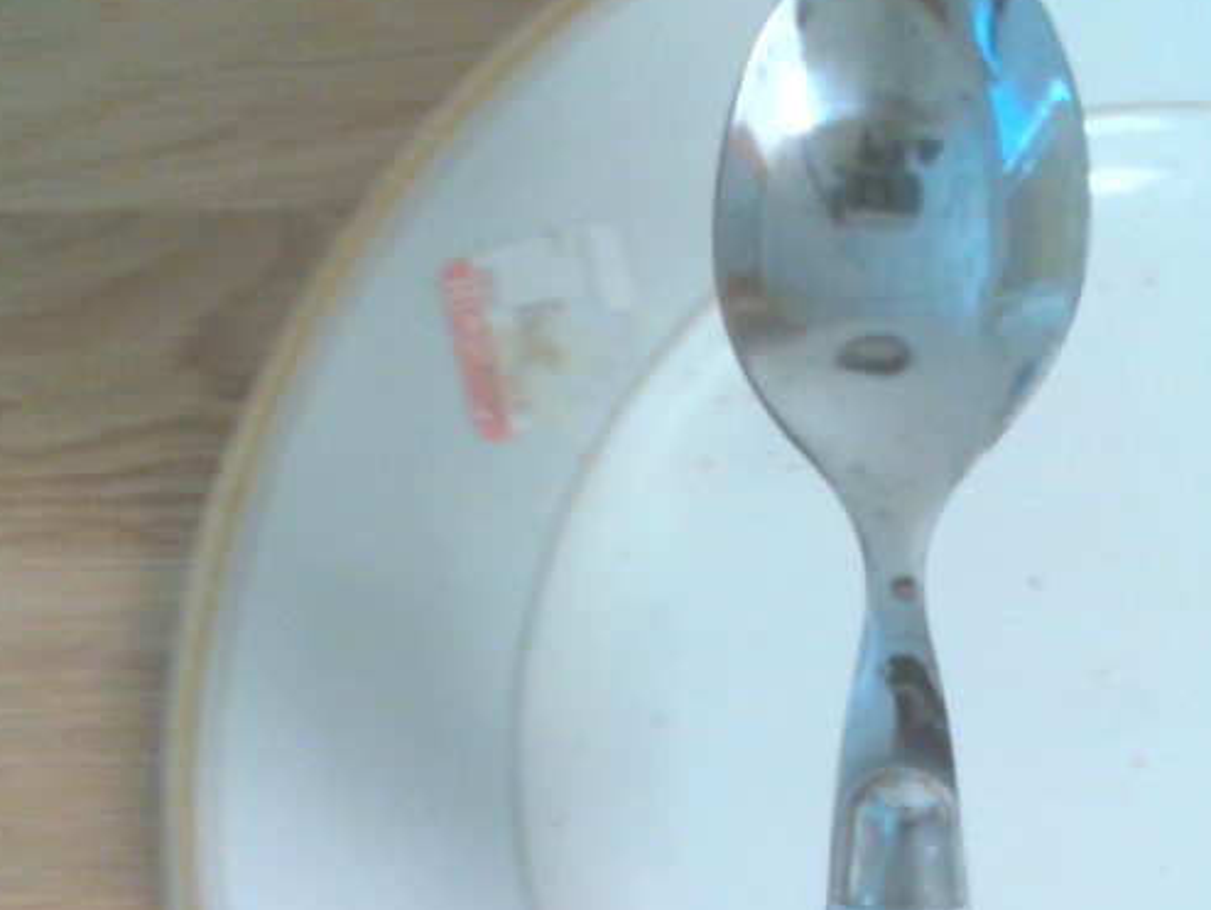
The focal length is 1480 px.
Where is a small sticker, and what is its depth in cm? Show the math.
Pixel: (540, 307)
Opposite edges: (524, 242), (569, 421)
Apparent span = √((569 - 524)² + (421 - 242)²) = 185 px
Actual span ≈ 2.7 cm
Distance from the camera = focal length · actual span / apparent span = 1480 · 2.7 / 185 = 21.6 cm
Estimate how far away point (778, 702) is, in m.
0.222
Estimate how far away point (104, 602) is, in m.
0.227
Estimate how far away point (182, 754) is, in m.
0.210
